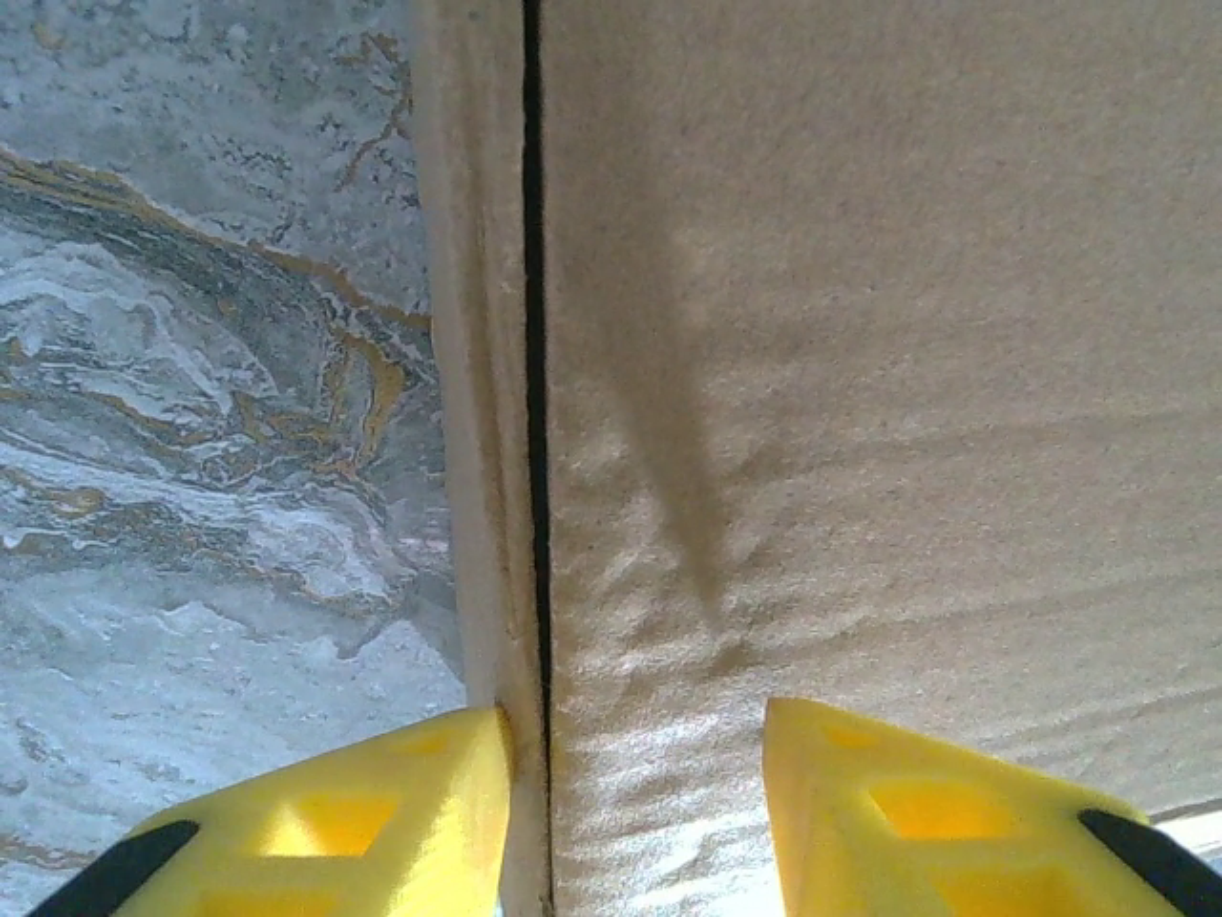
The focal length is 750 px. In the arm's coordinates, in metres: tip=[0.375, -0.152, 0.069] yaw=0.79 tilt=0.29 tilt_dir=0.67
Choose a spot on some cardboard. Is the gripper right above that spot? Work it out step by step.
Cardboard: at (884, 262)
Going straight down, the gripper lands at: (558, 551)
Offset right in the image ~ 0.057 m
Offset up in the image ~ 0.045 m
Image right, in the arm's axes = (cos(yaw), sin(yaw)) = (cos(0.79), sin(0.79)) = (0.704, 0.710)
Image up, in the arm's axes = (-sin(yaw), cos(yaw)) = (-0.710, 0.704)
Move = offset right * image right + offset up * image up = 0.057 * (0.704, 0.710) + 0.045 * (-0.710, 0.704) = (0.008, 0.072) m
Goal = tip + move = (0.375, -0.152) + (0.008, 0.072) = (0.383, -0.080) m
Distance to move = sqrt(0.008**2 + 0.072**2) = 0.072 m
Lined up (within 0.02 m)? 0.072 >= 0.02, so no
